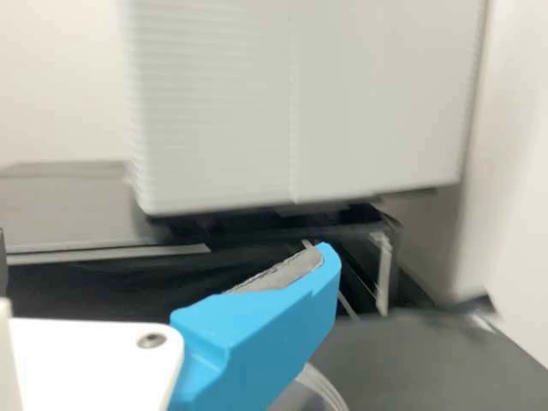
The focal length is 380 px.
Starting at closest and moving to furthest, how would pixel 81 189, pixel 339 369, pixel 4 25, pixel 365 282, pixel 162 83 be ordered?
pixel 339 369 < pixel 162 83 < pixel 365 282 < pixel 81 189 < pixel 4 25

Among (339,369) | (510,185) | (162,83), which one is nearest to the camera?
(339,369)

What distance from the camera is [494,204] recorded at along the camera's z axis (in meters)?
0.378

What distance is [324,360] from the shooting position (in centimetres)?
19.7

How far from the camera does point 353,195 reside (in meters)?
0.362

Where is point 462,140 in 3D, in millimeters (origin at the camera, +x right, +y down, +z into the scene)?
(188, -64, 386)

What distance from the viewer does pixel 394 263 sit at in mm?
404

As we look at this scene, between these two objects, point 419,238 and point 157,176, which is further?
point 419,238

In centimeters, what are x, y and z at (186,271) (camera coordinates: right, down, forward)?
(-15.6, 11.8, 68.9)

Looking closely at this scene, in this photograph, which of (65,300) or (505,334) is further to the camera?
(65,300)

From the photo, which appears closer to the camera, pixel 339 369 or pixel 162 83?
pixel 339 369

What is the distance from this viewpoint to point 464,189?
16.35 inches

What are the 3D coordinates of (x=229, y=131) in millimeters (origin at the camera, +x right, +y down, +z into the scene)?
(-36, -59, 308)

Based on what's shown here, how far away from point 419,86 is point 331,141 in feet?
0.312

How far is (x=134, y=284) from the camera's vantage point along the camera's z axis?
68.1cm

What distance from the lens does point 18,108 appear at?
0.932 meters

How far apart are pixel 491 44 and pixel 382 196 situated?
0.557ft

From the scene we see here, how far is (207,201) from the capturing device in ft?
1.052

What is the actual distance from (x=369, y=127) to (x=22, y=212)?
1.423ft

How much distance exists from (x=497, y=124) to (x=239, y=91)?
9.65 inches

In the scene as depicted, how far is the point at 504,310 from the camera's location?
0.380 metres

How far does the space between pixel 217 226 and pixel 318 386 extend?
0.243 meters
